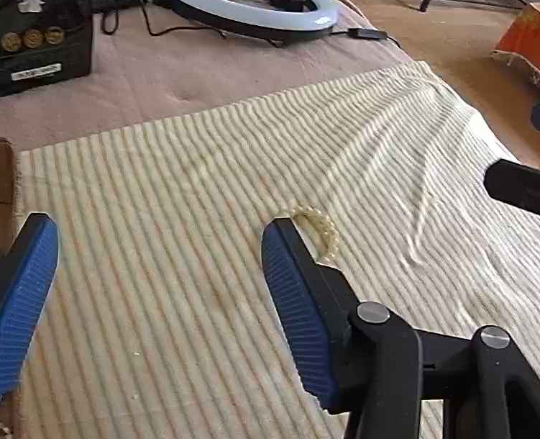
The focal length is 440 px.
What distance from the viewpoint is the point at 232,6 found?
18.39 inches

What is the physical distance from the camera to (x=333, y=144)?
409 millimetres

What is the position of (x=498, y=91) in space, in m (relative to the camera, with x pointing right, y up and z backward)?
(0.868, 0.398, -1.440)

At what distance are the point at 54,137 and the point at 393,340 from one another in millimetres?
323

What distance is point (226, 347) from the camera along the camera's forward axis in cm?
26.5

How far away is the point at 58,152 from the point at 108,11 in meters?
0.25

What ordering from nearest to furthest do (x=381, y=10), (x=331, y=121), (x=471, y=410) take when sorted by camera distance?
1. (x=471, y=410)
2. (x=331, y=121)
3. (x=381, y=10)

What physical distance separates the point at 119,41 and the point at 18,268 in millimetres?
415

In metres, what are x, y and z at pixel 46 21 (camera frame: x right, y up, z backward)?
(-0.188, 0.166, -0.315)

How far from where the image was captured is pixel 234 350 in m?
0.27

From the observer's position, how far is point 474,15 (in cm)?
198.2

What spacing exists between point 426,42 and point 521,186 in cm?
156.2

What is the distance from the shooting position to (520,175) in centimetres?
17.7

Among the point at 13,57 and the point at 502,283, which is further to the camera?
the point at 502,283

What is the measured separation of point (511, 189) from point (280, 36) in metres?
0.39

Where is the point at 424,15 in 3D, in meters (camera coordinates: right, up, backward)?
(0.716, 0.817, -1.706)

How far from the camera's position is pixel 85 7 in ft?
1.08

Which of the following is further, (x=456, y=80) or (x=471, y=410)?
(x=456, y=80)

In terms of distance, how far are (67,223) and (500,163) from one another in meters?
0.26

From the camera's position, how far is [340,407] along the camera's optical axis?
0.249 feet

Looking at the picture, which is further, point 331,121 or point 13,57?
point 331,121

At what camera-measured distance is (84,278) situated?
259 millimetres

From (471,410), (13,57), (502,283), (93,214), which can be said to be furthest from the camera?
(502,283)
